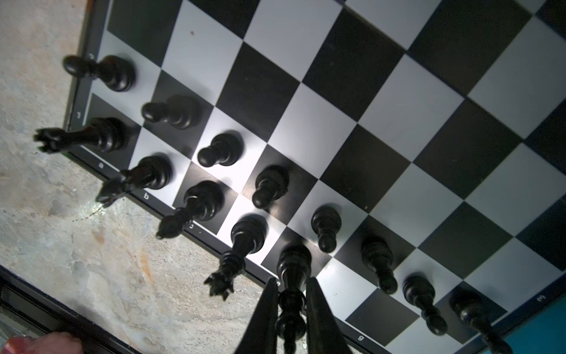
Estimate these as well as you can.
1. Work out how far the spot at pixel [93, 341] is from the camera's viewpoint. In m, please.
Somewhere near 0.194 meters.
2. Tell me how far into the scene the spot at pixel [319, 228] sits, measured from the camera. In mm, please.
Roughly 98 millimeters.
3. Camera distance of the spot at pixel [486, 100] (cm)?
The spot at pixel [486, 100] sits about 8.5 centimeters away.
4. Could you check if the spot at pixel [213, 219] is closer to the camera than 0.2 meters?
yes
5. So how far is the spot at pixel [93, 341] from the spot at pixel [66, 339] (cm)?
Somewhere around 2.1 centimeters.
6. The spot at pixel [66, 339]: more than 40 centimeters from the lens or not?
no
